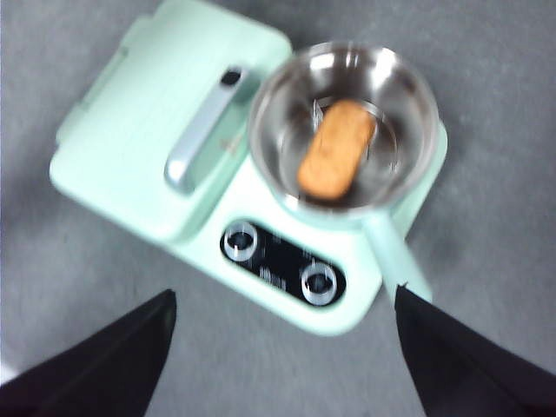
Within 2 cm, is the end effector aimed at the potato @ 335,148? True or false?
=> false
Determine the axial distance between the fingertips and the potato @ 335,148.
=> 21.1 cm
